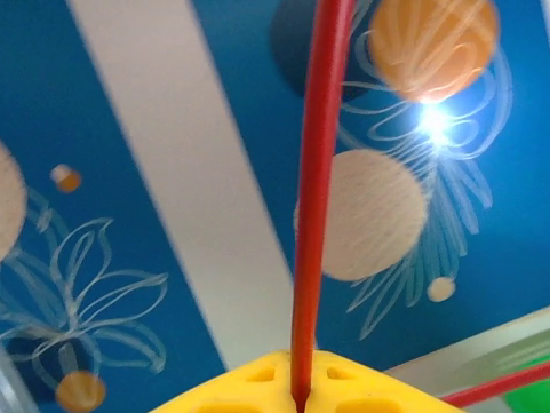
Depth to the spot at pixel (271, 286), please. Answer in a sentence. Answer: I'd say 0.590 metres.
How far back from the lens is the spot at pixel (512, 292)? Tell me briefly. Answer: Roughly 0.618 metres.
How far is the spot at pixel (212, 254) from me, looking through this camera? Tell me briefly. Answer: About 0.575 metres.
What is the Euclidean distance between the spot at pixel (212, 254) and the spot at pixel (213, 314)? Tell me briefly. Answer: Looks like 0.081 metres.
